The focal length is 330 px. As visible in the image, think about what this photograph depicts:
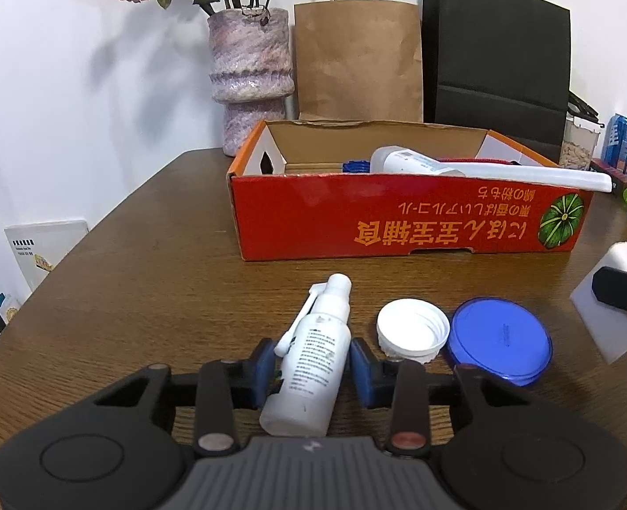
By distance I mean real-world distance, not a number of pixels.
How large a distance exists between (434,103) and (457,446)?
49.9cm

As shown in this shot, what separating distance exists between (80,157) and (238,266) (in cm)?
65.9

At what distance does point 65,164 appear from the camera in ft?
2.04

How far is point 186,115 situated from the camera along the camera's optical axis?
1.876 feet

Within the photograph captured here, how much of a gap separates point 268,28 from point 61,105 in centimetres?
54.3

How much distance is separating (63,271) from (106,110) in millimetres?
496

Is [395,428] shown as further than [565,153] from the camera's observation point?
No

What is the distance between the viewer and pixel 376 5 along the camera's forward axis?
40.4 centimetres

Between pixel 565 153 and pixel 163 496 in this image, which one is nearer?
pixel 163 496

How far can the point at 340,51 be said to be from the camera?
1.480 feet

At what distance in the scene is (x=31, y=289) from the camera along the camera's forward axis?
846 millimetres

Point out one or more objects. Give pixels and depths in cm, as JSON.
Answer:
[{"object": "white spray bottle", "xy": [311, 361], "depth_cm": 13.5}, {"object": "long white case", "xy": [536, 173], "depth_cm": 24.7}, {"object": "red cardboard box", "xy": [404, 224], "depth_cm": 23.9}]

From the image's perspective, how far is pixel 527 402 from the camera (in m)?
0.07

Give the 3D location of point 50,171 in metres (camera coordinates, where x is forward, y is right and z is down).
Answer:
(0.629, -0.681, -0.222)

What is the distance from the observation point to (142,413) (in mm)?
64

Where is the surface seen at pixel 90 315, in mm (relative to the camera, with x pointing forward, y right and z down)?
(202, -167, 44)

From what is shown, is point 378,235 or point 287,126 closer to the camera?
point 378,235

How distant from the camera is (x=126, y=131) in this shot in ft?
1.92
